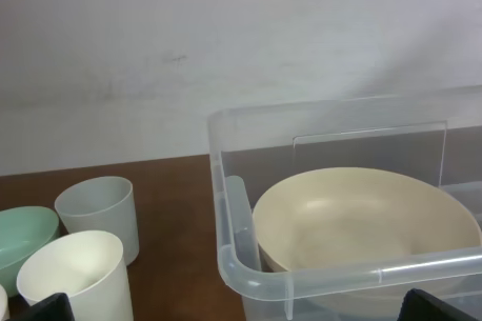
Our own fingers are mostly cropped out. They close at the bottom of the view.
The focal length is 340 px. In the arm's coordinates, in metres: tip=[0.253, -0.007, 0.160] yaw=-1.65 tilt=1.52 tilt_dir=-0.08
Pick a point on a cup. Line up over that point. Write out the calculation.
Cup: pixel (94, 202)
Spot straight below the gripper: below the picture
Offset right in the picture ≈ -0.166 m
Offset up in the picture ≈ 0.252 m
Picture right, in the arm's axes = (cos(yaw), sin(yaw)) = (cos(-1.65), sin(-1.65)) = (-0.079, -0.997)
Picture up, in the arm's axes = (-sin(yaw), cos(yaw)) = (0.997, -0.079)
Move = offset right × picture right + offset up × picture up = -0.166 × (-0.079, -0.997) + 0.252 × (0.997, -0.079) = (0.264, 0.146) m
Target = tip + move = (0.253, -0.007) + (0.264, 0.146) = (0.517, 0.139) m
Distance to move = √(0.264² + 0.146²) = 0.302 m
Lined up to begin with (within 0.02 m)? 0.302 ≥ 0.02, so no
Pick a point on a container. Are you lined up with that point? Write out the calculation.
Container: pixel (456, 137)
Spot straight below the gripper: below the picture
Offset right in the picture ≈ 0.264 m
Offset up in the picture ≈ 0.335 m
Picture right, in the arm's axes = (cos(yaw), sin(yaw)) = (cos(-1.65), sin(-1.65)) = (-0.079, -0.997)
Picture up, in the arm's axes = (-sin(yaw), cos(yaw)) = (0.997, -0.079)
Move = offset right × picture right + offset up × picture up = 0.264 × (-0.079, -0.997) + 0.335 × (0.997, -0.079) = (0.313, -0.290) m
Target = tip + move = (0.253, -0.007) + (0.313, -0.290) = (0.566, -0.297) m
Distance to move = √(0.313² + (-0.290)²) = 0.427 m
Lined up (within 0.02 m)? 0.427 ≥ 0.02, so no
